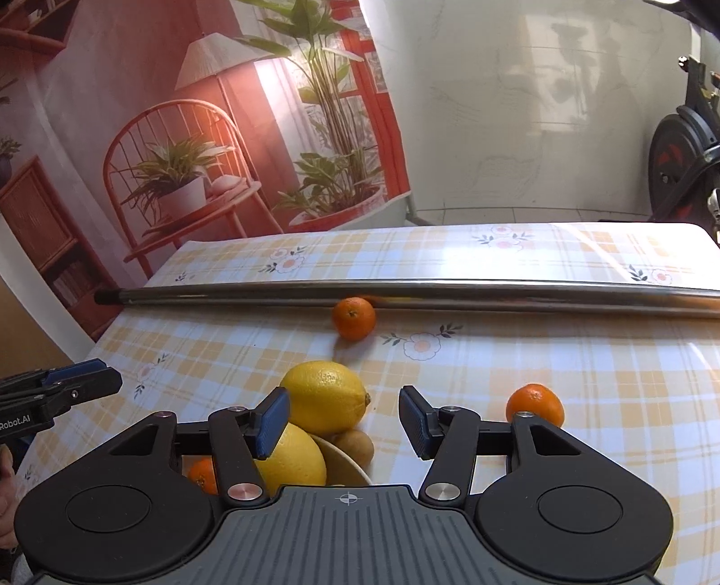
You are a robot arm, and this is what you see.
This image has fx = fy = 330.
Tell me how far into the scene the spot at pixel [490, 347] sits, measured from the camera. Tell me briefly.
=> Close to 25.5 centimeters.
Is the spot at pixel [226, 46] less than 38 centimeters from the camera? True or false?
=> False
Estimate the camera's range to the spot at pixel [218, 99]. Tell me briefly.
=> 72.7 centimeters, roughly.
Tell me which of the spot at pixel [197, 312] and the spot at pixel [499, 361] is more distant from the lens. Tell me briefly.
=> Probably the spot at pixel [197, 312].
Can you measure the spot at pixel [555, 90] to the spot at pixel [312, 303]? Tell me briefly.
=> Approximately 123.8 centimeters.
